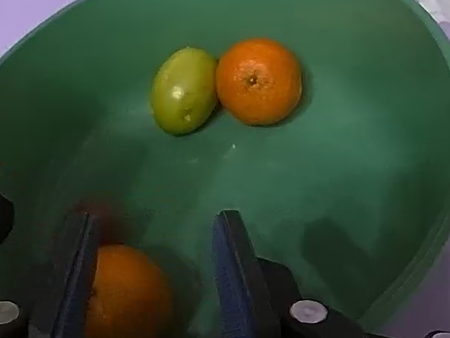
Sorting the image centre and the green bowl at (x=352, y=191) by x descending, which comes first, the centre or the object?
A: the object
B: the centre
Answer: A
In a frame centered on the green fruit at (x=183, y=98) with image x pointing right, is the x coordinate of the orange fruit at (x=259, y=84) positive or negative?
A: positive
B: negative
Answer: A
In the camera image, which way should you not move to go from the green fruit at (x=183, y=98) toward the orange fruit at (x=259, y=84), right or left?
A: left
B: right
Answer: A
